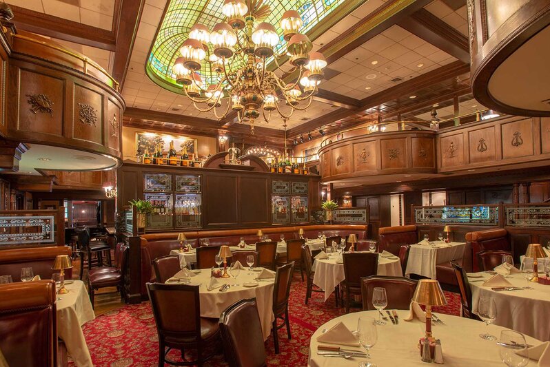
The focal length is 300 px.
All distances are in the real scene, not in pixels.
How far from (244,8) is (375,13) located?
3.33 meters

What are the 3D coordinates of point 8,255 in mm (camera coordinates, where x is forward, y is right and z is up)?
(3952, -3461, -931)

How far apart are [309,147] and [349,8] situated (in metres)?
10.7

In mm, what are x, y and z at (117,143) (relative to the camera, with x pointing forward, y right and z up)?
(4778, -2473, 628)

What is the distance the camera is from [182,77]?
17.8ft

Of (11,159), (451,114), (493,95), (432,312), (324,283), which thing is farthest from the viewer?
(451,114)

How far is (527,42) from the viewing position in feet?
6.43

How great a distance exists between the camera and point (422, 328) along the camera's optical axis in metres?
1.97

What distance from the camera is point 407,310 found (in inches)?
92.2

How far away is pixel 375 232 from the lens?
42.1 ft

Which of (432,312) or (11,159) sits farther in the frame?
(11,159)

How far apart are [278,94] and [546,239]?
7877 millimetres

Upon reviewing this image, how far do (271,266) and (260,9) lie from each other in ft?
16.0

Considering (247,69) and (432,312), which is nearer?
(432,312)

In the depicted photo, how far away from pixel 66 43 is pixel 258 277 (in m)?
7.70

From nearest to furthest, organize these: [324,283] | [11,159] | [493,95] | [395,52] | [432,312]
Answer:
[432,312] < [493,95] < [11,159] < [324,283] < [395,52]

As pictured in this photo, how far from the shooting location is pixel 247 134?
15.2 metres

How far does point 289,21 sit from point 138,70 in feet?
19.7

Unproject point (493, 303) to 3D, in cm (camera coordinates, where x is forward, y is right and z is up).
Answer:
(178, 128, -71)

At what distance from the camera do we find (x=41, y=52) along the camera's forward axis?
12.0ft

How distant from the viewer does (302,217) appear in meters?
9.96

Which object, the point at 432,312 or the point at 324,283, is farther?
the point at 324,283

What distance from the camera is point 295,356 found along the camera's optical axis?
10.8 ft
